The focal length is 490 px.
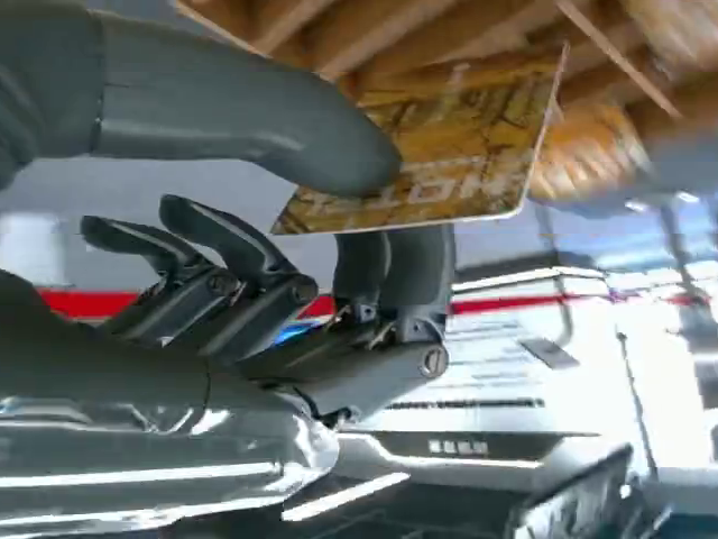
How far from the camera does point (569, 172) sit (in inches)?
7.06

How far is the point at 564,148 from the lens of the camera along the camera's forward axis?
0.18m

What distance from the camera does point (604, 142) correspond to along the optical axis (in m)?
0.17

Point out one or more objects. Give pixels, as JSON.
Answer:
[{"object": "card", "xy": [451, 140]}]

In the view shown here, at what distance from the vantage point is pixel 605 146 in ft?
0.57
